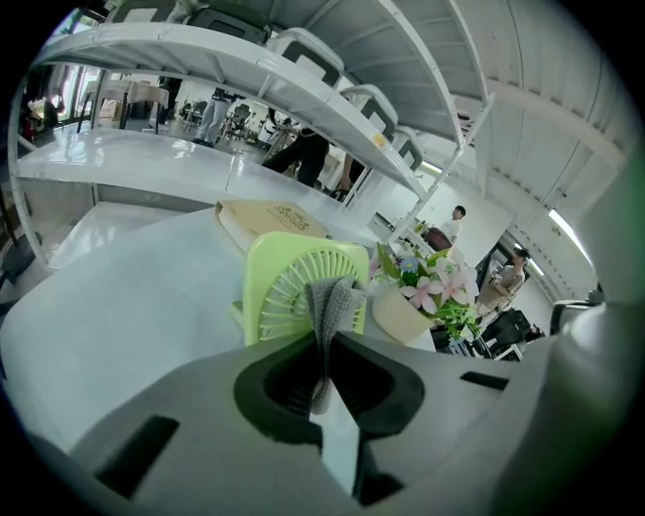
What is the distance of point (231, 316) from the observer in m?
0.16

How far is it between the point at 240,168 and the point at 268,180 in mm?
148

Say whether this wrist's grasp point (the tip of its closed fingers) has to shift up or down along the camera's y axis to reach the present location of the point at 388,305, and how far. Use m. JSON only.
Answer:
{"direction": "down", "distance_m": 0.042}

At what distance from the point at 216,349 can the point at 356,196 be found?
4.709 feet

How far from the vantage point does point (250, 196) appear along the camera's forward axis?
0.45 meters

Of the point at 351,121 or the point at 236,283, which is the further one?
the point at 351,121

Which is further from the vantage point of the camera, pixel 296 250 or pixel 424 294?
pixel 424 294

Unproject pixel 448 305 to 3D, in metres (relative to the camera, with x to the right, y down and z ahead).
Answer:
(0.217, 0.085, 0.210)

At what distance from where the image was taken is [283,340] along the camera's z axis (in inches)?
3.43

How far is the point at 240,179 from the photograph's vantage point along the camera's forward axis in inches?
19.96

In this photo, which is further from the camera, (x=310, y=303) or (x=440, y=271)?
(x=440, y=271)

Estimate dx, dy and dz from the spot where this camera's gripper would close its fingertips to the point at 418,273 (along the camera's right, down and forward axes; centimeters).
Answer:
(16.3, -2.3, 13.3)

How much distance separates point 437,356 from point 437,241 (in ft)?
6.91

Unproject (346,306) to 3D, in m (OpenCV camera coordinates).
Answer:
(0.015, 0.033, 0.095)

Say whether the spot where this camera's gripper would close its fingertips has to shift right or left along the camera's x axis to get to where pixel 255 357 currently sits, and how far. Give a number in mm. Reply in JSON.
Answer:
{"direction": "left", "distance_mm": 42}

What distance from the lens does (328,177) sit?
10.974 ft

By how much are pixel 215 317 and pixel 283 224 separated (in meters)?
0.21

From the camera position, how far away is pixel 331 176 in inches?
129.44

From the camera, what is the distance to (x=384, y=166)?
2.442 ft

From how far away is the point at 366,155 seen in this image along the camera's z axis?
790 millimetres

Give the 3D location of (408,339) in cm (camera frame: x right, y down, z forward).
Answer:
(17.5, 16.9, 26.3)

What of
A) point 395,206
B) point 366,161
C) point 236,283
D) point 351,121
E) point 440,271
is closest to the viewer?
point 236,283

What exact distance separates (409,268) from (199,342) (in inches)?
12.45

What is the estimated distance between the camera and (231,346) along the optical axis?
0.14 metres

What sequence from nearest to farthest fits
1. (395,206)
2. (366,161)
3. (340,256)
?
(340,256)
(366,161)
(395,206)

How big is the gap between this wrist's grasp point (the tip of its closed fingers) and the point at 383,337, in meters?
0.22

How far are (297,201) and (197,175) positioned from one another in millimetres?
415
